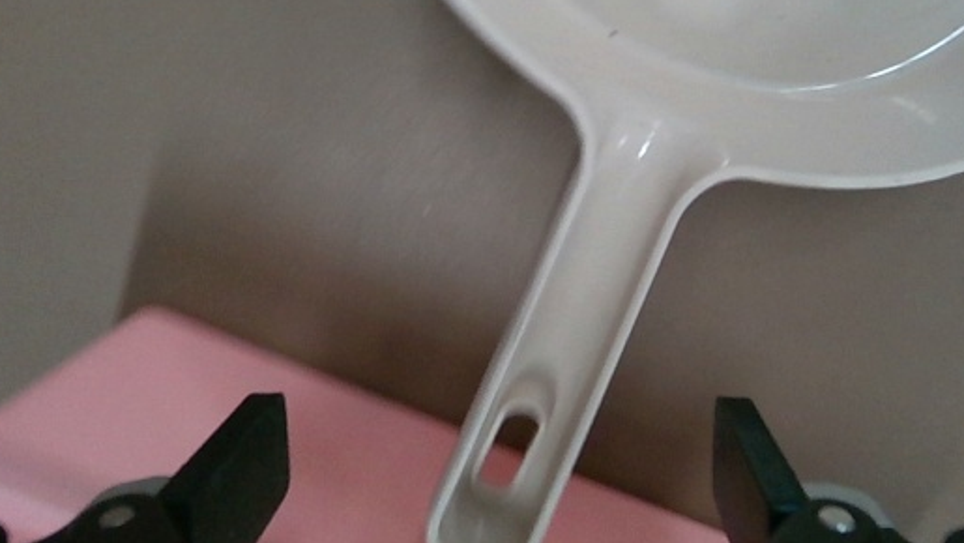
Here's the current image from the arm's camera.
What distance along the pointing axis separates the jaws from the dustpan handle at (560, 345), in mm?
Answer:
19 mm.
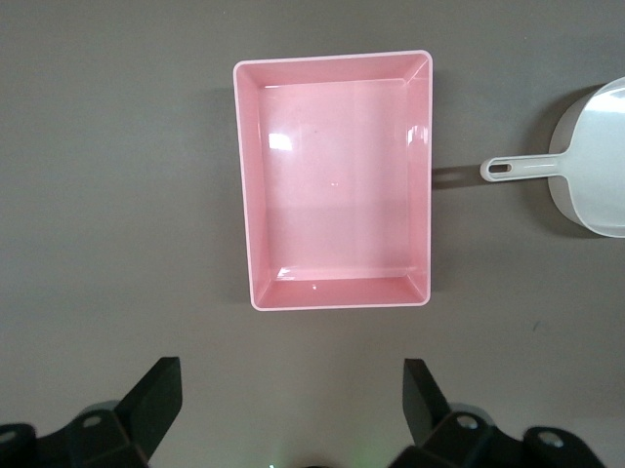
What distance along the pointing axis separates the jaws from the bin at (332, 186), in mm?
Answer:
422 mm.
